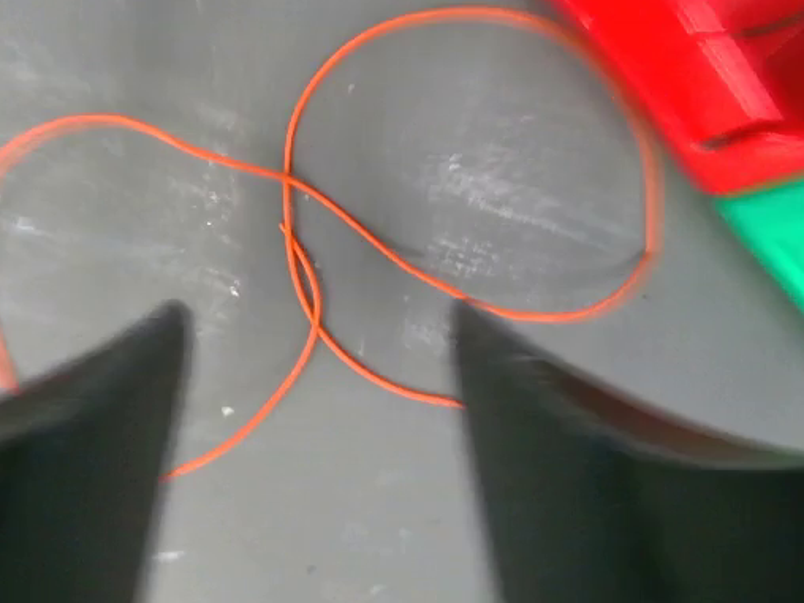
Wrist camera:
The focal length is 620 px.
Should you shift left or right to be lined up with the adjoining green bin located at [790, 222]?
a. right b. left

a. right

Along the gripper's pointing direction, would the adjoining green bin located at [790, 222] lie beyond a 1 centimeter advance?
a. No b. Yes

b. Yes

